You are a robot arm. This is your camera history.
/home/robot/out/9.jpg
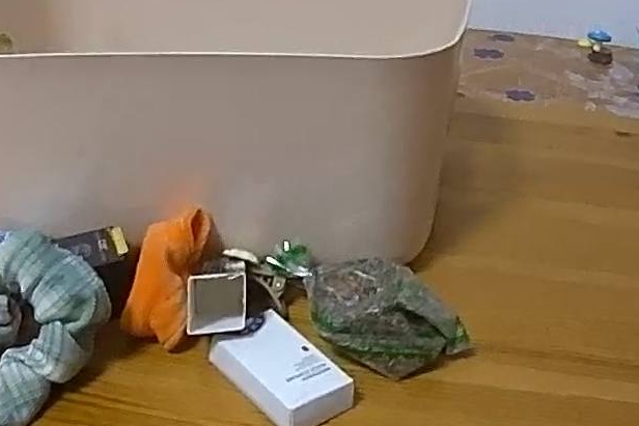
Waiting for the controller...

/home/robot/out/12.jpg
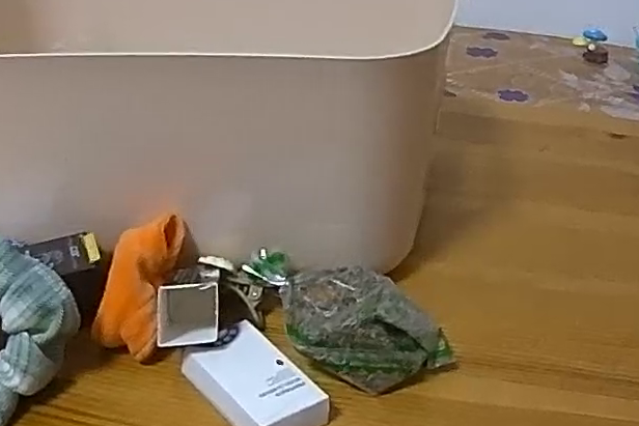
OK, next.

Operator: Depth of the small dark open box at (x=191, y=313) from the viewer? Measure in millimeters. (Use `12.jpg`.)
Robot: 308mm.
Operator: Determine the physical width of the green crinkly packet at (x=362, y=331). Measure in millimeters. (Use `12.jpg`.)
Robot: Something like 46mm.
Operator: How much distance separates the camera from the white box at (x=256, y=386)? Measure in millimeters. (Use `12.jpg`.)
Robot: Maybe 299mm.
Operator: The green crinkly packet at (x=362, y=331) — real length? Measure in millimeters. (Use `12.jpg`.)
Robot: Around 70mm, longest side.
